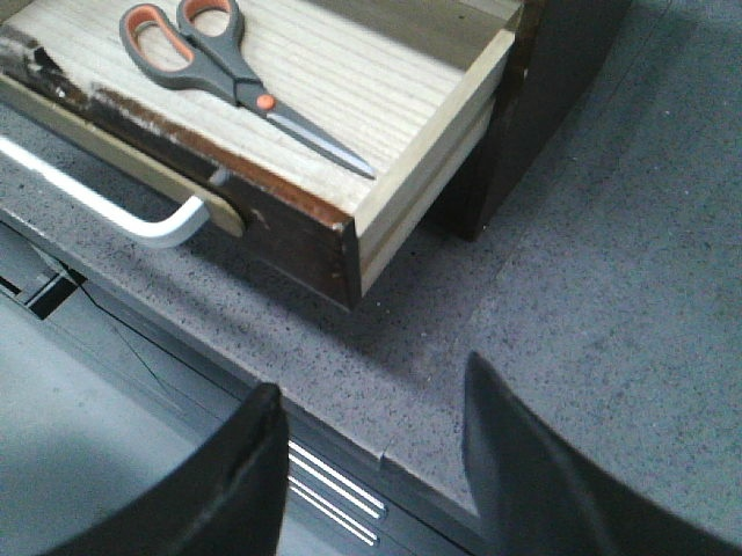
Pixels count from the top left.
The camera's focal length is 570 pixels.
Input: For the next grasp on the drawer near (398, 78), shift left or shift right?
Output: right
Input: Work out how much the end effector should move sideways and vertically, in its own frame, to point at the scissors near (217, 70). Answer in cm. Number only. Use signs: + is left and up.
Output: (9.5, 5.9)
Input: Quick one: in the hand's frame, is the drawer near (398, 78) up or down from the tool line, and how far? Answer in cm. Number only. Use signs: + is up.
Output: 5.5
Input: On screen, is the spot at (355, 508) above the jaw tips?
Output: no
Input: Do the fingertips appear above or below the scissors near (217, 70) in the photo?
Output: below
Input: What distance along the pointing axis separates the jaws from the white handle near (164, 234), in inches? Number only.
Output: 5.8
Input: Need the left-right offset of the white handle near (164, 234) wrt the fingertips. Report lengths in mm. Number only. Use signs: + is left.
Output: 96
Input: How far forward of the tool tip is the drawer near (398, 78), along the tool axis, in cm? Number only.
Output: 27.2
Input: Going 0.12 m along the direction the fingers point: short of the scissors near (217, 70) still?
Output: yes
